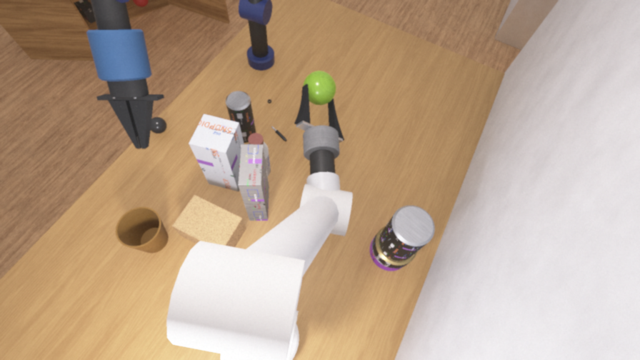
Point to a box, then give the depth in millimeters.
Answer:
[209,223], 684 millimeters

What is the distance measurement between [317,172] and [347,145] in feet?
0.588

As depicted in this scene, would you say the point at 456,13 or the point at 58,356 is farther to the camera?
the point at 456,13

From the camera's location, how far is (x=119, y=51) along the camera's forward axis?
0.491 metres

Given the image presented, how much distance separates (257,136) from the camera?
706mm

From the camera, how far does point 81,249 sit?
0.711 meters

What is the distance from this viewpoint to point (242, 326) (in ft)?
0.896

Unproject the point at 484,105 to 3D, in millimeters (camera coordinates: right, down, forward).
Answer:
(453, -206, 958)

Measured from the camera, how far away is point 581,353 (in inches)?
9.32

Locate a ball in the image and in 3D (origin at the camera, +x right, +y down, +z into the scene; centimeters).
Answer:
[158,125], at (-38.0, -12.8, 81.6)

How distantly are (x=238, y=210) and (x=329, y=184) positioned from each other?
219 mm

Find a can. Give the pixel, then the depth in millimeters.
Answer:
(406, 233), 583 millimeters

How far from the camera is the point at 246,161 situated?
0.623 m

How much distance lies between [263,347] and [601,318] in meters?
0.242

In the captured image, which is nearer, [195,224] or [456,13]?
[195,224]

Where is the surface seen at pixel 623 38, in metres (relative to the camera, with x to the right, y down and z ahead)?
(0.354, -0.165, 0.406)

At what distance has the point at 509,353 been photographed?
31.6cm

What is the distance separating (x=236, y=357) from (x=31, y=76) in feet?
6.483

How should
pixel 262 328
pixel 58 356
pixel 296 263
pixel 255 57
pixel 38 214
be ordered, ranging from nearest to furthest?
pixel 262 328
pixel 296 263
pixel 58 356
pixel 255 57
pixel 38 214

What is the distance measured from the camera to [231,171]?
70.3 centimetres
